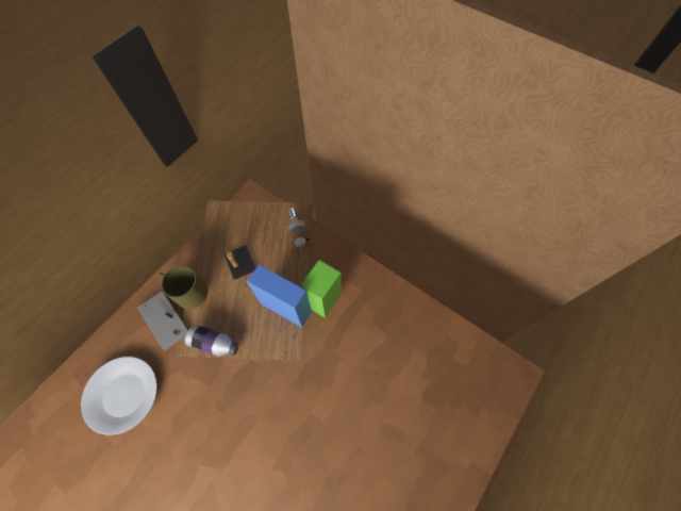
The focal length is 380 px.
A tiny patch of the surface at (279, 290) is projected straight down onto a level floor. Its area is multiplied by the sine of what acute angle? 90 deg
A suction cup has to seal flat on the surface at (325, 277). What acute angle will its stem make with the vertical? 0 deg
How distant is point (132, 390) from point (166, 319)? 18 cm
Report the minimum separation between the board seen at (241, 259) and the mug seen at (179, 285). 7 cm
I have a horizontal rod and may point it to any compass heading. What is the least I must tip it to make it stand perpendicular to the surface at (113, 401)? 90 deg
